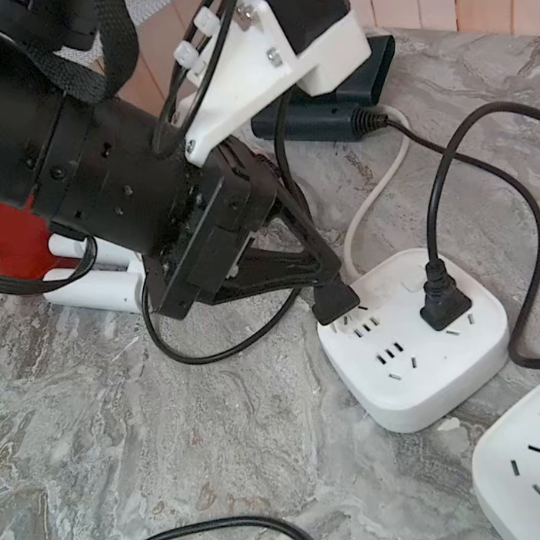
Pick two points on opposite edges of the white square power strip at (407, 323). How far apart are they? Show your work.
Actual size ~ 10.1 cm
Opposite edges: (368, 272), (465, 398)
Apparent size = sqrt((465 - 368)**2 + (398 - 272)**2) = 159 px
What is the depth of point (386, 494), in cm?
29.0
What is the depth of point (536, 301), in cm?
33.3
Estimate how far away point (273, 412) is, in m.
0.35
